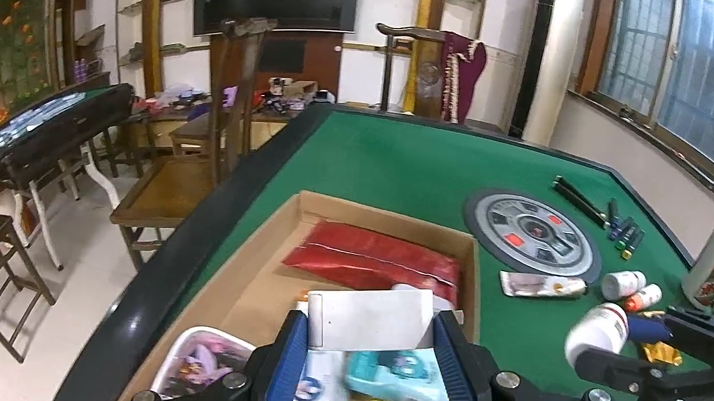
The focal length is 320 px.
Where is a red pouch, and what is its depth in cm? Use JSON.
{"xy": [373, 256], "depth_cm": 29.9}
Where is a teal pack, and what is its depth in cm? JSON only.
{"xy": [399, 373], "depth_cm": 19.9}
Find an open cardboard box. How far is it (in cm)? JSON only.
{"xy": [263, 301], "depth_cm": 27.3}
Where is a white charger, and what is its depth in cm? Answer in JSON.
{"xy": [373, 313], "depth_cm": 11.6}
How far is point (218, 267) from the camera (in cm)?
30.1
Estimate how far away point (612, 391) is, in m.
0.213
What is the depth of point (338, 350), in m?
0.113
